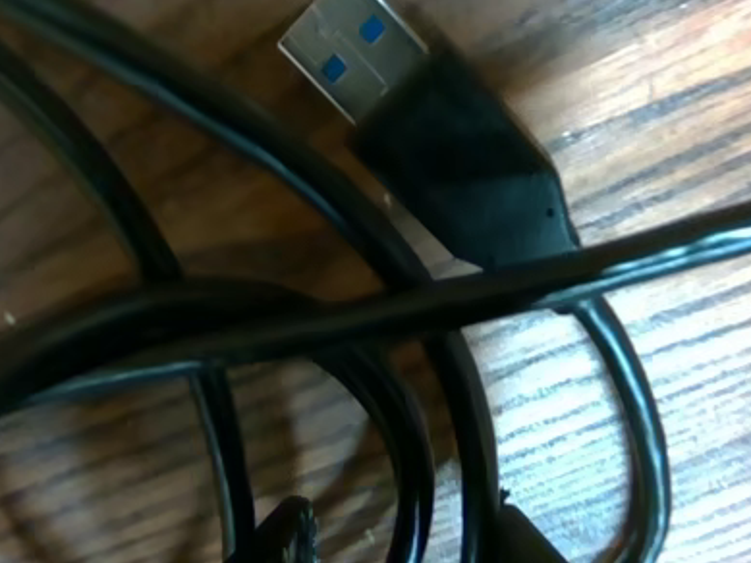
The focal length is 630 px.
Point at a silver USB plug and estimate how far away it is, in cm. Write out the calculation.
Position in the image: (352, 45)
Opposite edges: (313, 4), (393, 88)
Apparent size = √((393 - 313)² + (88 - 4)²) = 116 px
Actual size ≈ 1.3 cm
Distance from the camera = focal length · actual size / apparent size = 630 · 1.3 / 116 = 7.1 cm
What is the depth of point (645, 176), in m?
0.081
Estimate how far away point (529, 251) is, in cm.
7.9
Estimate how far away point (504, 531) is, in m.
0.081
